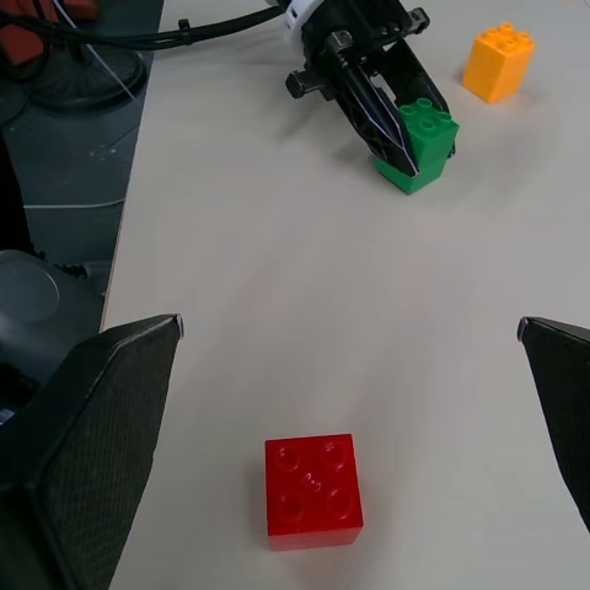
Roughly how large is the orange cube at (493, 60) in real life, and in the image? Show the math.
Actual span ≈ 4.0 cm
Opposite edges: (469, 51), (524, 73)
Apparent span = √((524 − 469)² + (73 − 51)²) = 59 px
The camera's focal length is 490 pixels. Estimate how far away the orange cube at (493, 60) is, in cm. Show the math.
Depth = focal length × actual span / apparent span = 490 × 4.0 / 59 = 33.2 cm
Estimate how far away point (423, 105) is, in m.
0.273
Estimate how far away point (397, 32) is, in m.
0.272
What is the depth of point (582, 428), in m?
0.078
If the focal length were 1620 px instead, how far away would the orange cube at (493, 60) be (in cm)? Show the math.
Depth = focal length × actual span / apparent span = 1620 × 4.0 / 59 = 109.8 cm
